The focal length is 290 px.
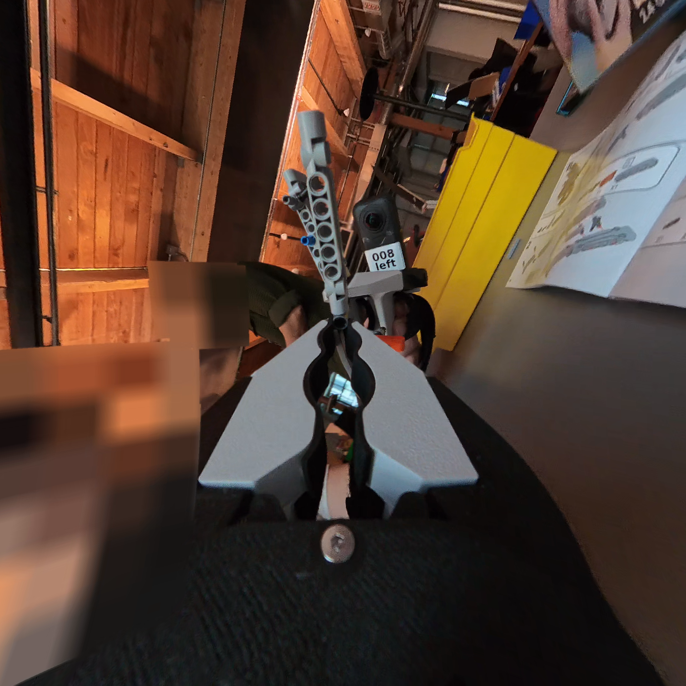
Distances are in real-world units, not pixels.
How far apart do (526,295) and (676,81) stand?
13.7 centimetres

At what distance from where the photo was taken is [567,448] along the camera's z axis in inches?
4.97

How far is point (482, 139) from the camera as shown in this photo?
32.5 cm

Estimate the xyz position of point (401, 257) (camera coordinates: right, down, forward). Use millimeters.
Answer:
(63, -93, 312)

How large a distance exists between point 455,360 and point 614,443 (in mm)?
293

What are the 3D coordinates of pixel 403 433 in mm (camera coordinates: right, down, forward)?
(16, 24, 75)

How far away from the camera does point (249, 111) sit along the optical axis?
2646 millimetres

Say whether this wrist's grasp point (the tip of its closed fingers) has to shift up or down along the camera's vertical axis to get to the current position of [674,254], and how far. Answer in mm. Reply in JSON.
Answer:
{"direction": "up", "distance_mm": 18}

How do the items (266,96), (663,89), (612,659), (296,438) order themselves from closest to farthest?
(612,659), (296,438), (663,89), (266,96)

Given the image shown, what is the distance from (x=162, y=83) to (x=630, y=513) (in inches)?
147.25

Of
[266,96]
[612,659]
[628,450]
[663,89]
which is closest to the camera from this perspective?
[612,659]

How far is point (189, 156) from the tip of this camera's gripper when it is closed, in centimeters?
342.2

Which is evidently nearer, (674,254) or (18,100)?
(674,254)

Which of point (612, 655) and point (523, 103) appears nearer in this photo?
point (612, 655)

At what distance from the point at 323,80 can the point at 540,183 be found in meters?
6.13

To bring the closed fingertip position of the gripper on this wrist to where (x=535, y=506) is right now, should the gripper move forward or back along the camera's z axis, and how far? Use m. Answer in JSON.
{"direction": "back", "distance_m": 0.094}

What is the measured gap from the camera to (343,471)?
42.8 centimetres

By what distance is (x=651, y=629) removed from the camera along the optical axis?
0.07 meters

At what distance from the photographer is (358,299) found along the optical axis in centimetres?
25.7

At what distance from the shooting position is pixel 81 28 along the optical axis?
6.302 ft

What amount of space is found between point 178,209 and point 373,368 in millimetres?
3766

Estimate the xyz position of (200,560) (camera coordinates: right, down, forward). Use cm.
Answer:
(-2.4, 3.6, 4.8)

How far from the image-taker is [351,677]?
1.46 inches

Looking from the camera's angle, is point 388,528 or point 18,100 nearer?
point 388,528

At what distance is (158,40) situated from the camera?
2358 mm

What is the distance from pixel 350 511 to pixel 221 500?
0.911 ft

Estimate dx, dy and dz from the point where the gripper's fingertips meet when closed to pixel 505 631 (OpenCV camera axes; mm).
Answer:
(25, 54, -112)
